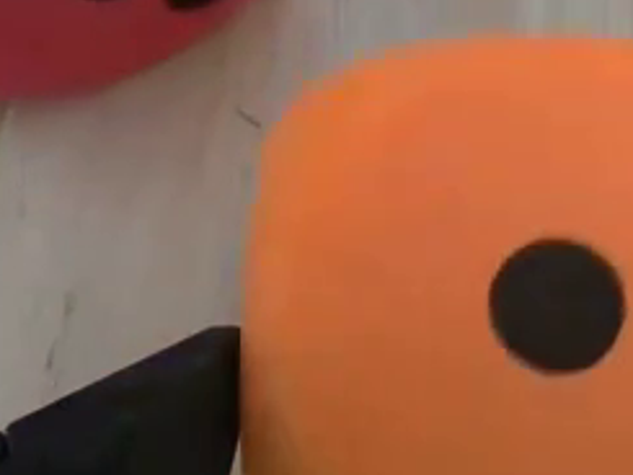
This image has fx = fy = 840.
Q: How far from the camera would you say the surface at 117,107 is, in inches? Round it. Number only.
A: 8
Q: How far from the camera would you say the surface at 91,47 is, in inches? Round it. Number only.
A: 7
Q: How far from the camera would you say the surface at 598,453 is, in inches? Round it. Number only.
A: 4
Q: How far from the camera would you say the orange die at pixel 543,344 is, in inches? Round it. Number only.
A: 4
